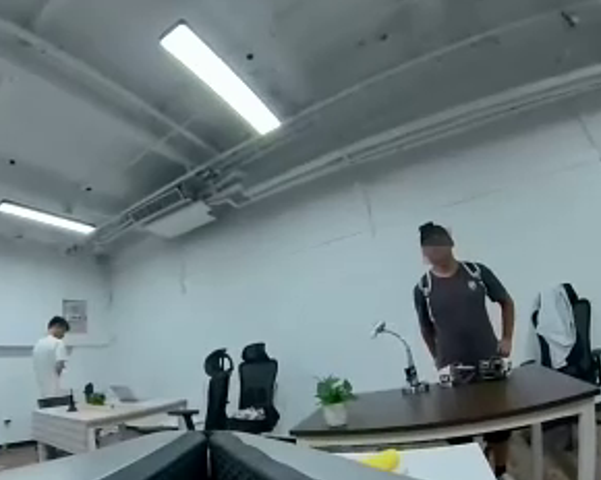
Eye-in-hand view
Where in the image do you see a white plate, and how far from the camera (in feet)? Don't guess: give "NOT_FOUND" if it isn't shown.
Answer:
NOT_FOUND
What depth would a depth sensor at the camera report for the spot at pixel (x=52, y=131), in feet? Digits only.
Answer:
8.9
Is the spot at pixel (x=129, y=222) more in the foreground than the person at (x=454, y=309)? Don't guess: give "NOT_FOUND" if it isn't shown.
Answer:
No
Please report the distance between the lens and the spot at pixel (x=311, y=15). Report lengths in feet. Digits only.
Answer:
9.1
